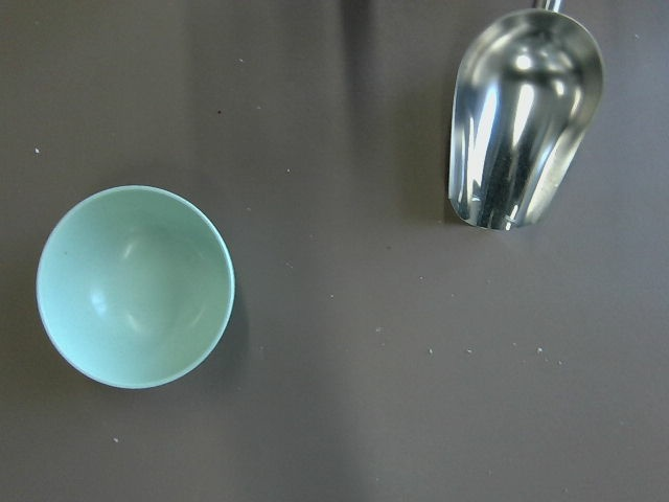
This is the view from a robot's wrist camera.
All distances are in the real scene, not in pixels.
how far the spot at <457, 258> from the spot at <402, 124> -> About 11.1 cm.
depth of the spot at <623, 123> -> About 36.3 cm.
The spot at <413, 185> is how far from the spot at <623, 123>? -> About 16.4 cm.
